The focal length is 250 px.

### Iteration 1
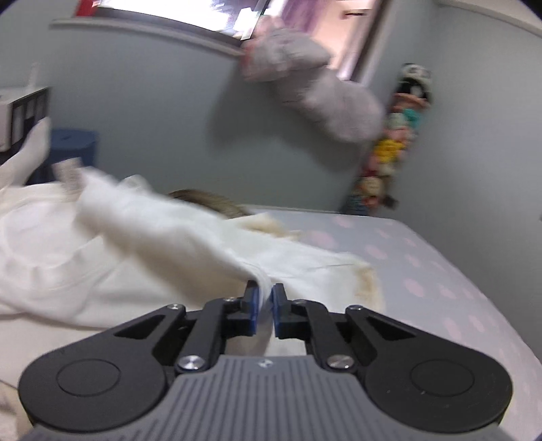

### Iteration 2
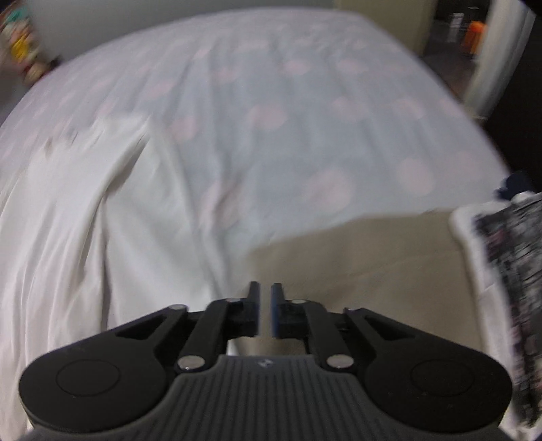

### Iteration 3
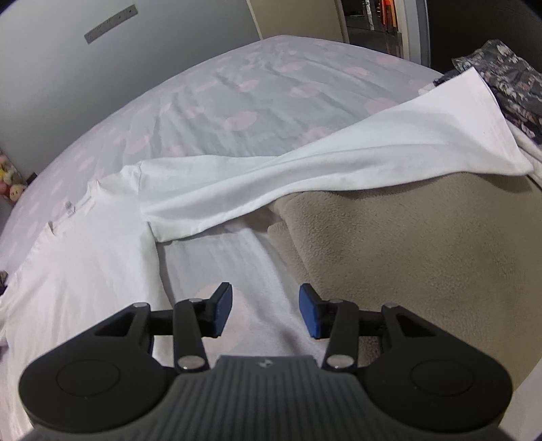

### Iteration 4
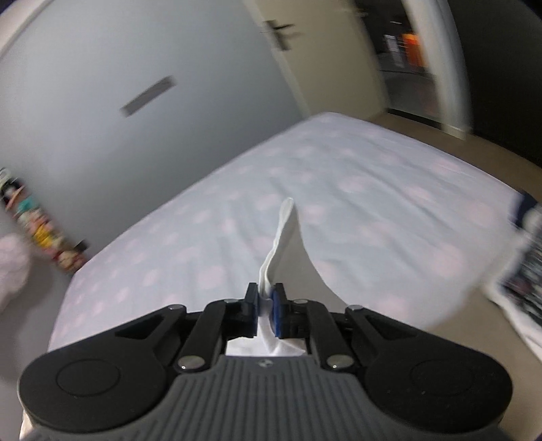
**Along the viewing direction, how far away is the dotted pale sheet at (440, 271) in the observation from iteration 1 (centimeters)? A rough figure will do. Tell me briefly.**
Maybe 70 cm.

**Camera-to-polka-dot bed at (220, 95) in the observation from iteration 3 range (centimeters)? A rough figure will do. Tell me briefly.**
Somewhere near 57 cm.

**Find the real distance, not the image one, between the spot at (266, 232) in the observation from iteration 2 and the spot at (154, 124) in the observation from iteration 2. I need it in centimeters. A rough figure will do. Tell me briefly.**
Roughly 29 cm.

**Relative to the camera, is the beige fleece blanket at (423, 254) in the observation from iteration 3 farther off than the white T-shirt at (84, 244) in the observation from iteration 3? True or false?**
False

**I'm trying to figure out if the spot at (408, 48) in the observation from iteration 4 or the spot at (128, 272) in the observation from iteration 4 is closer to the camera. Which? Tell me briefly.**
That's the spot at (128, 272) in the observation from iteration 4.

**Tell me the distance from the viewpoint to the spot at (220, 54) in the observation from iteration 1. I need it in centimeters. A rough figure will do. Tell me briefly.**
That's 90 cm.

